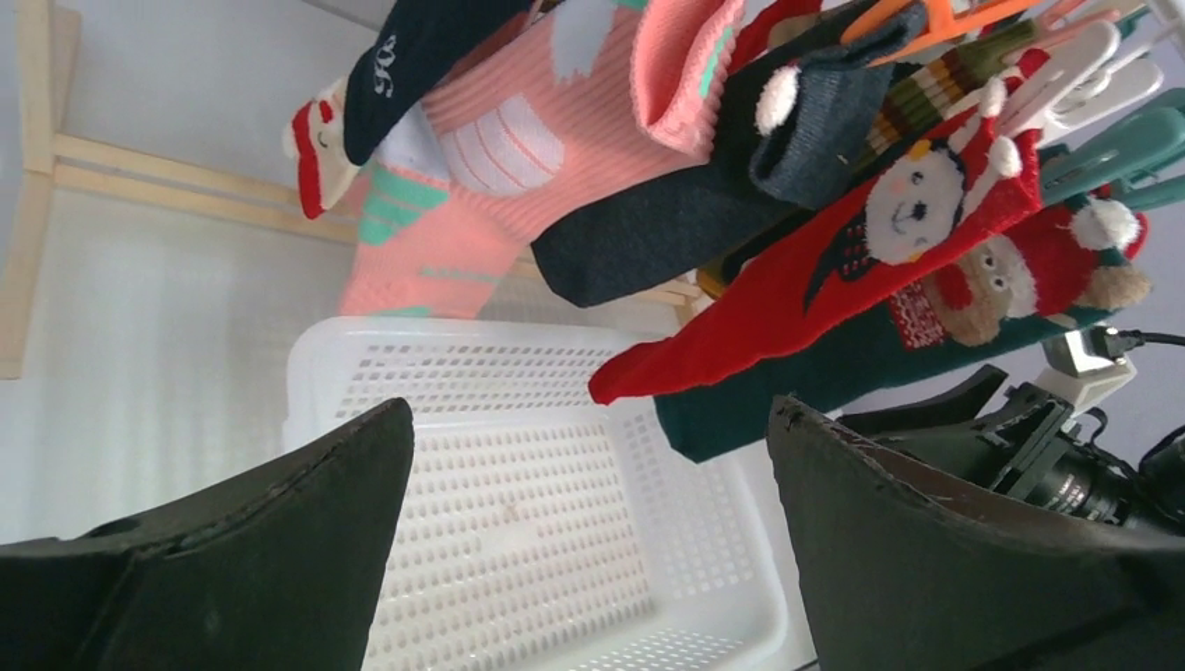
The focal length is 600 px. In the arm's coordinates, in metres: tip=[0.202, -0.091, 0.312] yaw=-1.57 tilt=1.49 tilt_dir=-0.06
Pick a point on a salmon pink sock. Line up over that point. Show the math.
Salmon pink sock: at (489, 155)
Where the gripper would land: (280, 600)
Offset right in the image ≈ -0.014 m (measured in the arm's xy plane; from this camera angle, the point appears right of the landing spot)
Offset up in the image ≈ 0.138 m
Image right, in the arm's axes = (cos(yaw), sin(yaw)) = (cos(-1.57), sin(-1.57)) = (0.001, -1.000)
Image up, in the arm's axes = (-sin(yaw), cos(yaw)) = (1.000, 0.001)
Move = offset right · image right + offset up · image up = -0.014 · (0.001, -1.000) + 0.138 · (1.000, 0.001) = (0.138, 0.014) m
Target = tip + move = (0.202, -0.091) + (0.138, 0.014) = (0.340, -0.077) m
Distance to move = √(0.138² + 0.014²) = 0.139 m
Lined up before the move (within 0.02 m)? 0.139 ≥ 0.02, so no
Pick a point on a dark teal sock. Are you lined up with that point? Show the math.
Dark teal sock: at (839, 378)
Where the gripper would land: (280, 600)
Offset right in the image ≈ 0.172 m
Offset up in the image ≈ 0.080 m
Image right, in the arm's axes = (cos(yaw), sin(yaw)) = (cos(-1.57), sin(-1.57)) = (0.001, -1.000)
Image up, in the arm's axes = (-sin(yaw), cos(yaw)) = (1.000, 0.001)
Move = offset right · image right + offset up · image up = 0.172 · (0.001, -1.000) + 0.080 · (1.000, 0.001) = (0.080, -0.172) m
Target = tip + move = (0.202, -0.091) + (0.080, -0.172) = (0.282, -0.263) m
Distance to move = √(0.080² + (-0.172)²) = 0.190 m
Lined up (within 0.02 m)? 0.190 ≥ 0.02, so no
